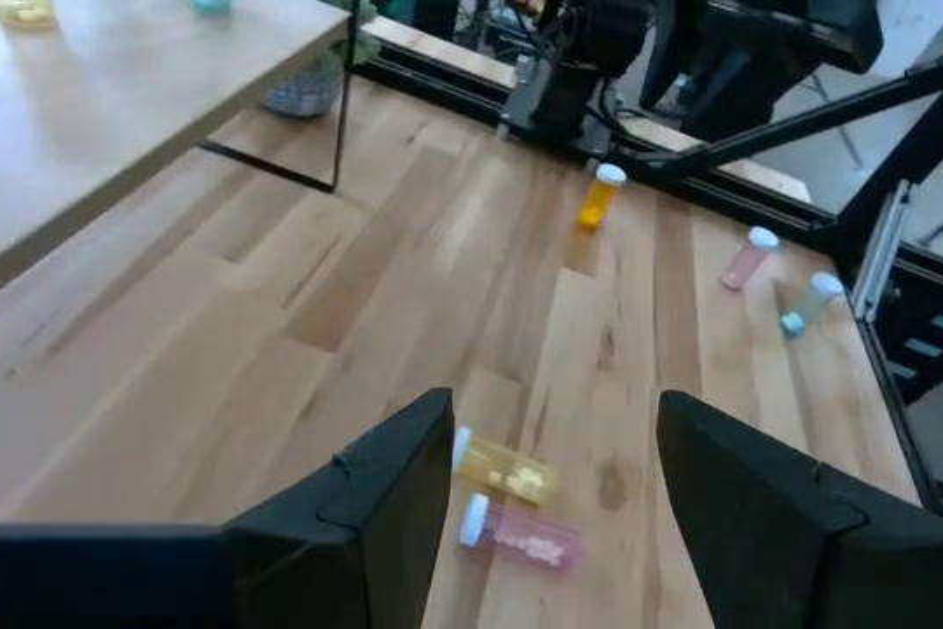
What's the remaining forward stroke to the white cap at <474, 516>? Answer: 156 millimeters
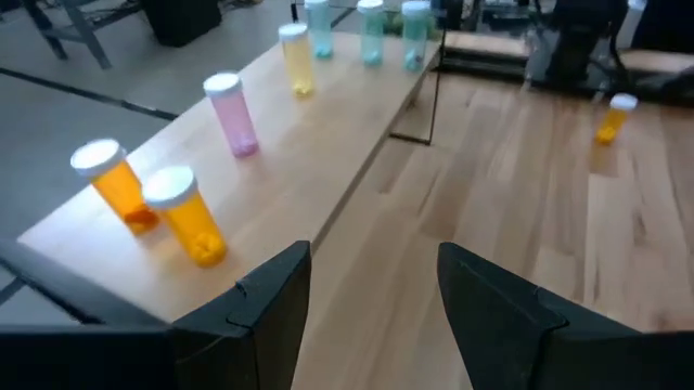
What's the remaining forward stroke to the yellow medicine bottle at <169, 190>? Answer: 68 millimeters
